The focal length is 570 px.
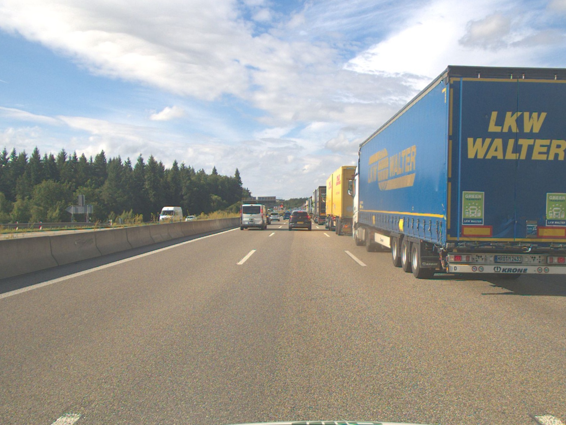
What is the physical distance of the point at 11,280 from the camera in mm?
13023

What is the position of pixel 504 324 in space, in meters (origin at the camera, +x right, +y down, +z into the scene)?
(3.06, 1.47, 7.78)

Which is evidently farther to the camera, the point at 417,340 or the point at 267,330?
the point at 267,330

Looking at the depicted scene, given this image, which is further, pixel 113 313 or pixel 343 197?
pixel 343 197

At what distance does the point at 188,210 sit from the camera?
37.6 m

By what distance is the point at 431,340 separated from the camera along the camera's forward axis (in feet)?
22.2

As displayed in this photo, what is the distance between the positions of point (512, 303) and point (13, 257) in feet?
36.2

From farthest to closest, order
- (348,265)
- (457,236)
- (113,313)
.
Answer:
(348,265) > (457,236) > (113,313)

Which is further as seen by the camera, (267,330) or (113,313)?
(113,313)

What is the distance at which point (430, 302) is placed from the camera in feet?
32.3

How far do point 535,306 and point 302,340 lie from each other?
468cm

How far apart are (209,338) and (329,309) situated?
2.51m

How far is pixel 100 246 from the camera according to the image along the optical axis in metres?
19.6

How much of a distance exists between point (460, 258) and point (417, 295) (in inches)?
40.8

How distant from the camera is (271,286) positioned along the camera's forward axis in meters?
11.7

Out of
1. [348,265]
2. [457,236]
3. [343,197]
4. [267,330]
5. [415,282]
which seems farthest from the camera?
[343,197]

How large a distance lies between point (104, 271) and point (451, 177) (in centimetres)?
924

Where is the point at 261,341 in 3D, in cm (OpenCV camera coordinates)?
(-25, 146, 683)

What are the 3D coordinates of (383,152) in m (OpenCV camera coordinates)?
(3.20, -1.81, 18.02)

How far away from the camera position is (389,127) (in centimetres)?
1695

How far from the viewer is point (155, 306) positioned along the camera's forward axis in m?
9.42

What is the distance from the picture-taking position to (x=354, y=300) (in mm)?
9807

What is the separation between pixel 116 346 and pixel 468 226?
656 cm
